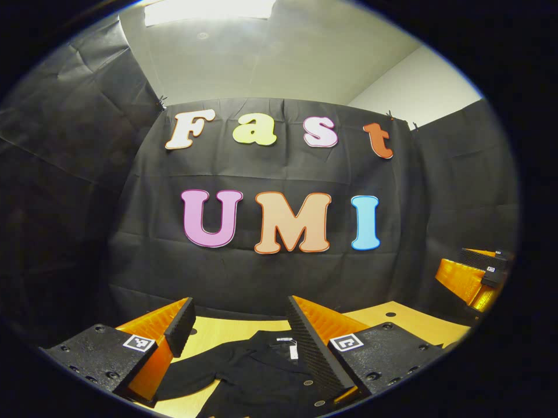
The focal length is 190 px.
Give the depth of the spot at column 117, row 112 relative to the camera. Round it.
45 cm
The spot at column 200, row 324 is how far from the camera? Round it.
50 cm
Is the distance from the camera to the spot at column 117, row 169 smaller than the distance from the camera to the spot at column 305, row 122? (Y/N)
Y
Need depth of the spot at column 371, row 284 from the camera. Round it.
72 cm
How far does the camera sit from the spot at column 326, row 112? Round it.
91 cm
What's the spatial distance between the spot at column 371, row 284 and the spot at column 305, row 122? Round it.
98 cm
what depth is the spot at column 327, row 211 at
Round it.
80 cm
